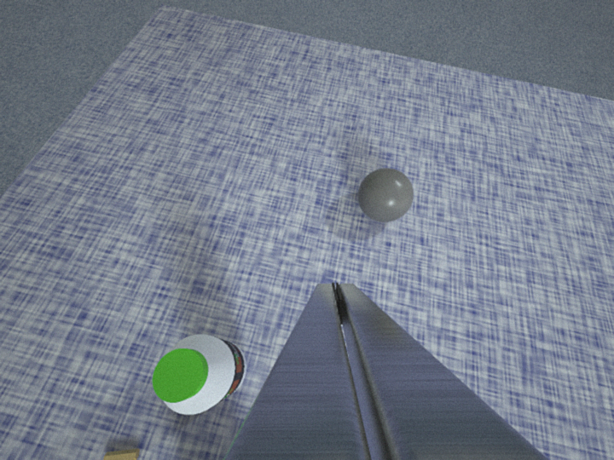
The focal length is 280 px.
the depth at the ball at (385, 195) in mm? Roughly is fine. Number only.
313
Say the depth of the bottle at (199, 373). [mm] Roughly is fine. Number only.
173
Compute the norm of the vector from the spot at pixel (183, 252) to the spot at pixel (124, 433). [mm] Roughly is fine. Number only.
177
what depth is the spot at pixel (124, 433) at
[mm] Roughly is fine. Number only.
255
